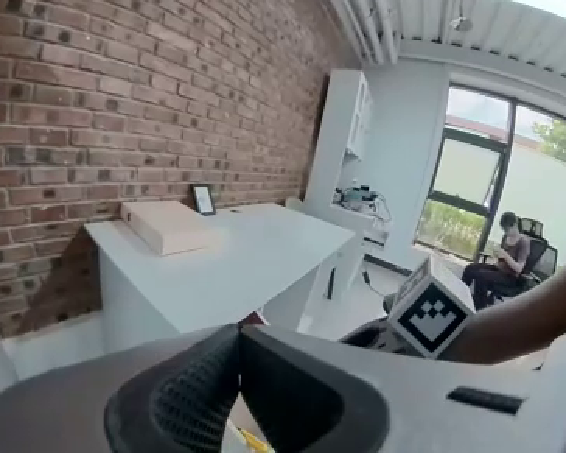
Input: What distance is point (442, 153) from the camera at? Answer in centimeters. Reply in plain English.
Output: From the viewpoint of this photo, point (442, 153) is 289.1 centimeters away.
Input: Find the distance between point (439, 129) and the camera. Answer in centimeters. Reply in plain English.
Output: Along the camera's viewing axis, point (439, 129) is 262.6 centimeters out.
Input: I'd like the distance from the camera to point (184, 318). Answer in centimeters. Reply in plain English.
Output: Seen from the camera, point (184, 318) lies at a depth of 41.6 centimeters.
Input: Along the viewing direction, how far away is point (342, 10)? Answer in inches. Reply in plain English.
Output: The distance from the camera to point (342, 10) is 67.5 inches.
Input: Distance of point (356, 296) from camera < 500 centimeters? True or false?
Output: True.
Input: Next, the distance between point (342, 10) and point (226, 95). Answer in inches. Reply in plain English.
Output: A string stretched from point (342, 10) to point (226, 95) would measure 69.9 inches.
